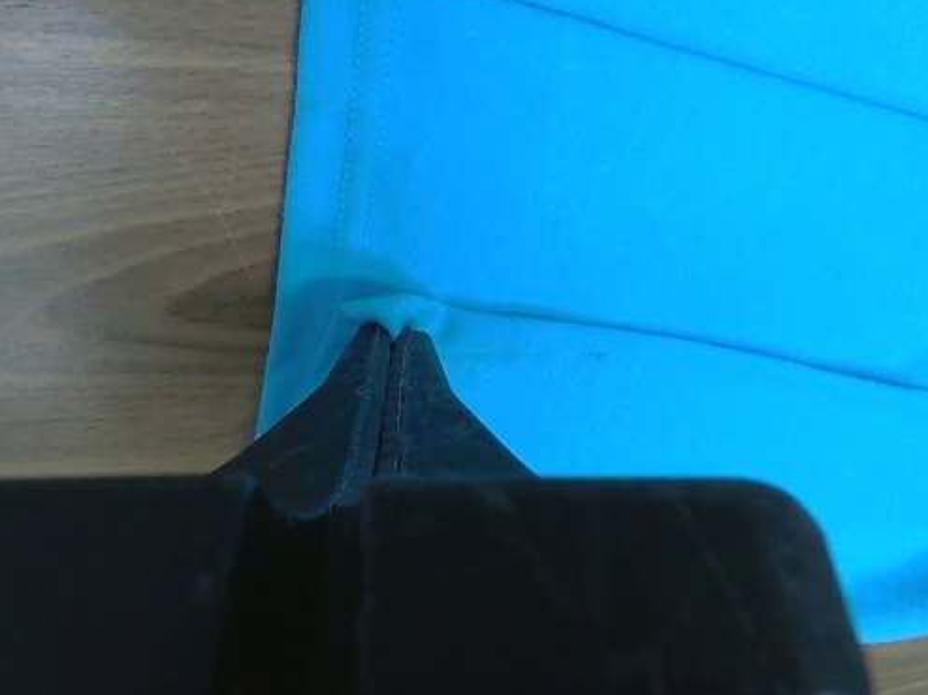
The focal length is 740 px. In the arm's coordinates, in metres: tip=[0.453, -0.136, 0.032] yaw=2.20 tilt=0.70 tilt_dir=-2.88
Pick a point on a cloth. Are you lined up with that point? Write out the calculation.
Cloth: pixel (659, 113)
Where the gripper would land, going straight down: (381, 321)
Offset right in the picture ≈ 0.065 m
Offset up in the picture ≈ 0.043 m
Picture right, in the arm's axes = (cos(yaw), sin(yaw)) = (cos(2.20), sin(2.20)) = (-0.589, 0.808)
Picture up, in the arm's axes = (-sin(yaw), cos(yaw)) = (-0.808, -0.589)
Move = offset right * picture right + offset up * picture up = 0.065 * (-0.589, 0.808) + 0.043 * (-0.808, -0.589) = (-0.073, 0.027) m
Target = tip + move = (0.453, -0.136) + (-0.073, 0.027) = (0.380, -0.109) m
Distance to move = sqrt((-0.073)^2 + 0.027^2) = 0.078 m
Lined up (within 0.02 m)? 0.078 >= 0.02, so no
